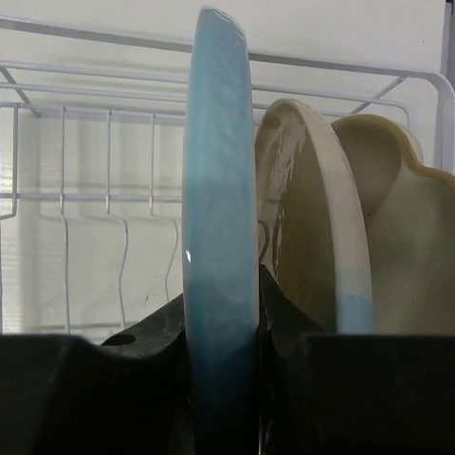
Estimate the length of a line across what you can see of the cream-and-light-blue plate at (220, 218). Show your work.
Real size ≈ 1.6 cm
Edge pixels: (183, 232), (256, 230)
Size in the image = √((256 - 183)² + (232 - 230)²) = 73 px
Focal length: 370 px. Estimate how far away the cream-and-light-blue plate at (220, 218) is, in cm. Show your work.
Depth = focal length · real size / size in the image = 370 · 1.6 / 73 = 8.1 cm
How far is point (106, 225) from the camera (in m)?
0.29
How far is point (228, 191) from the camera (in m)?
0.08
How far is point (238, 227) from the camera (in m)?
0.08
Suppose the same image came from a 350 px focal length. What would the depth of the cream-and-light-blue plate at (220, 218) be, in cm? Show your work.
Depth = focal length · real size / size in the image = 350 · 1.6 / 73 = 7.7 cm
